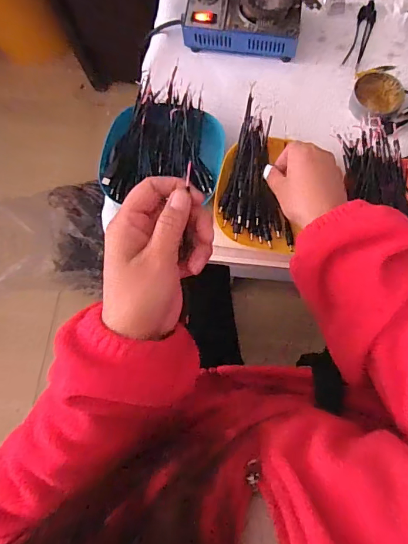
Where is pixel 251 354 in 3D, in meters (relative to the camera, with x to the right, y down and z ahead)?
(0.110, 0.178, 0.909)

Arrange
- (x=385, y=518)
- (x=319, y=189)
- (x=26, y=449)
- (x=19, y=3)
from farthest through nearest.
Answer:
(x=19, y=3), (x=319, y=189), (x=26, y=449), (x=385, y=518)

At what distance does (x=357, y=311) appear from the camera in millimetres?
344

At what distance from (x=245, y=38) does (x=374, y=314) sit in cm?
39.7

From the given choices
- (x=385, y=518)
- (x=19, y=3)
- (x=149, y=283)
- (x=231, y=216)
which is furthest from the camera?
(x=19, y=3)

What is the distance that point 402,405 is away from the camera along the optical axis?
32.1cm

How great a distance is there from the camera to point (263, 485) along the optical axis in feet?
0.875

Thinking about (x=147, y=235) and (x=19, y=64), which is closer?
(x=147, y=235)

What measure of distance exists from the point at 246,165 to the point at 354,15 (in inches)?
11.95

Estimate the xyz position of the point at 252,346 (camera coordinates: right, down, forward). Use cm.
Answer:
(11.2, 16.2, 91.0)

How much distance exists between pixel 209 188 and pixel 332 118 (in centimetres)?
18.5

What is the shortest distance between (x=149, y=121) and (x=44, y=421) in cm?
33.7

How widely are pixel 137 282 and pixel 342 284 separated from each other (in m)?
0.174

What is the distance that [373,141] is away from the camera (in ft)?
1.458

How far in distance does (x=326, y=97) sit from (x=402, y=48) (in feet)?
0.463

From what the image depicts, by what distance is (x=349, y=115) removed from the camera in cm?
50.1

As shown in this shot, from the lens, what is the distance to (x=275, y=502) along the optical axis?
24.8cm

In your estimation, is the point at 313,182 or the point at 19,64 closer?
the point at 313,182

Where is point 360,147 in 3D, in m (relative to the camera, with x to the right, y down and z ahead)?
(0.181, -0.143, 0.445)

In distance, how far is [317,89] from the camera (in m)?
0.514

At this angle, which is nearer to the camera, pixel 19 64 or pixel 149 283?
pixel 149 283

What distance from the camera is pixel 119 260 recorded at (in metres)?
0.298

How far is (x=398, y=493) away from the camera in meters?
0.233
